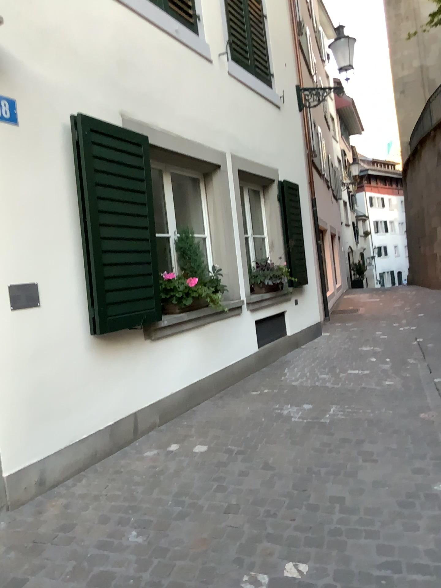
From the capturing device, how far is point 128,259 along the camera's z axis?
11.9 feet

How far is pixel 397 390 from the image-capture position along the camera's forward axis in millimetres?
4398

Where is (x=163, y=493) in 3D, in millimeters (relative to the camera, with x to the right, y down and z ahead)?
(-319, 1168, 2768)

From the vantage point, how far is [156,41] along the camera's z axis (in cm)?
440

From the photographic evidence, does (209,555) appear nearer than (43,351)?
Yes

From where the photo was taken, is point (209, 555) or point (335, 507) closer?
point (209, 555)

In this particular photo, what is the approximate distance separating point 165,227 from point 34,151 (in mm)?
1873

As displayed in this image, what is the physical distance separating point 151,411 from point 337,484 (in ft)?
5.53

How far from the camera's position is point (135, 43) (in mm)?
4082

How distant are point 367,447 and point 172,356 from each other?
1.82 metres

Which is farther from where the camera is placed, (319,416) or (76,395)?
(319,416)

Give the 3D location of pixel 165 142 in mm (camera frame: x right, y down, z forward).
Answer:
(-494, -1325, 4461)

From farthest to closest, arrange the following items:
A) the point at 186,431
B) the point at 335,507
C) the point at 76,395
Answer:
1. the point at 186,431
2. the point at 76,395
3. the point at 335,507

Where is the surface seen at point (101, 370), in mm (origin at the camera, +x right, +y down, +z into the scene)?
(-842, 585, 3475)

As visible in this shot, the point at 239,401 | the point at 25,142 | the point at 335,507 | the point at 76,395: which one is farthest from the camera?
the point at 239,401

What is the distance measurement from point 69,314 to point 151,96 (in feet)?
7.04

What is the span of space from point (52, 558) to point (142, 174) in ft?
8.58

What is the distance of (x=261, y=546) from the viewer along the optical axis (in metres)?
2.23

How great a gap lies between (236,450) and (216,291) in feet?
6.25

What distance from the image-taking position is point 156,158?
466 cm

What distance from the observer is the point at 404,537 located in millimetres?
2242

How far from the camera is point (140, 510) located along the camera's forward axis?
2.61m

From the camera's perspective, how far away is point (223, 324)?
16.3 ft
